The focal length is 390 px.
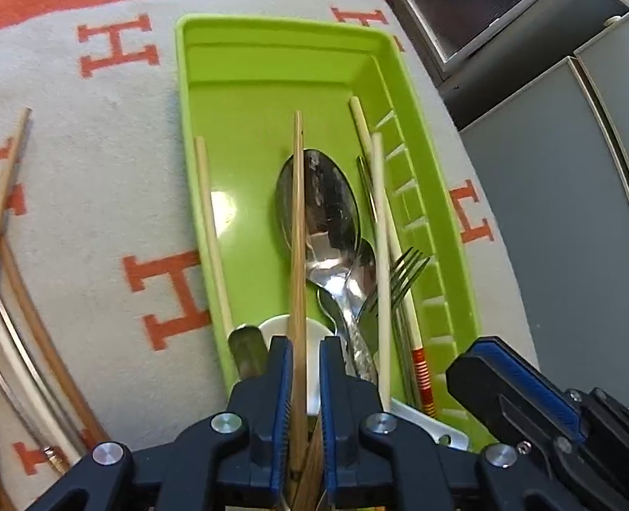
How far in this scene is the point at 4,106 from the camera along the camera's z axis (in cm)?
15.1

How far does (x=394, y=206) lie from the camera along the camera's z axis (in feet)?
0.691

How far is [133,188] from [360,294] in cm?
12.0

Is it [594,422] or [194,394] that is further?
[194,394]

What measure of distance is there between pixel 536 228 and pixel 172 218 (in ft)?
1.884

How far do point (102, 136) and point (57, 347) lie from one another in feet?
0.346

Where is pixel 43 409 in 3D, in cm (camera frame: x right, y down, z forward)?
(-12.2, 7.1, 13.6)

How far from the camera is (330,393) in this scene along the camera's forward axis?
93 mm

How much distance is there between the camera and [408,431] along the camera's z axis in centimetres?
7.8

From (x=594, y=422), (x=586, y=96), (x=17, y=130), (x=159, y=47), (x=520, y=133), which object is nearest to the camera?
(x=594, y=422)

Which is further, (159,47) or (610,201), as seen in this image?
(610,201)

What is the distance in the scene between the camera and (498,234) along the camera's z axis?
25.7 centimetres

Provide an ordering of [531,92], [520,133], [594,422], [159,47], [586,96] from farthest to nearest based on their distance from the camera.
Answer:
1. [520,133]
2. [531,92]
3. [586,96]
4. [159,47]
5. [594,422]

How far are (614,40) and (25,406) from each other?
670mm

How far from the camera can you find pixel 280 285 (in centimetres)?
18.8

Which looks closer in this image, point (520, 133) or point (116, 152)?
point (116, 152)

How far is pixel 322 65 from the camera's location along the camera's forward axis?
0.205 meters

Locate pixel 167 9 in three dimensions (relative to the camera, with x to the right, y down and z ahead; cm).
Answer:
(-9.2, -15.3, 19.6)

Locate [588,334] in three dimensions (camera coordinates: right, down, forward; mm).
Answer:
(439, 131, 506)

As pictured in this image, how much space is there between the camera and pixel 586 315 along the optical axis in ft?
1.650

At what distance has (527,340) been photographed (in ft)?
0.812

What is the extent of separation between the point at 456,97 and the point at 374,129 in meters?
0.534
